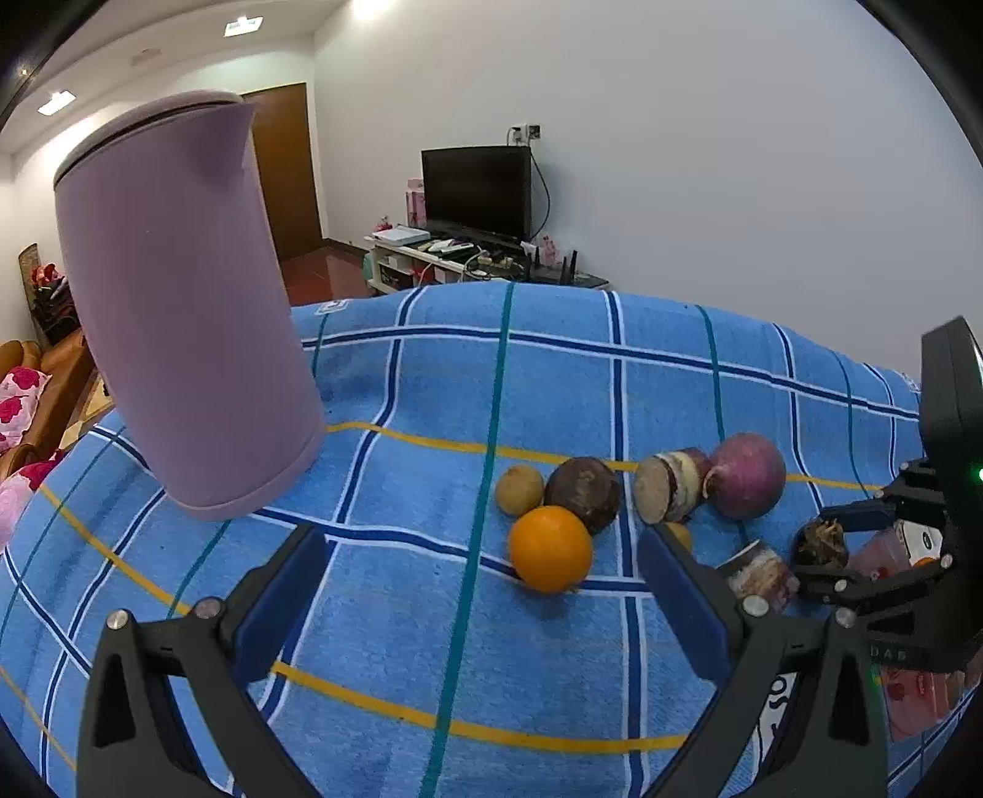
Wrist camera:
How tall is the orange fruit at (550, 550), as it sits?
2.2cm
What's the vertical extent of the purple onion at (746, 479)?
3.2cm
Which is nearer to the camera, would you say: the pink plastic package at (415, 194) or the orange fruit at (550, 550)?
The orange fruit
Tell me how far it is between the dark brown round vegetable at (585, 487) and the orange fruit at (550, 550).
4.4cm
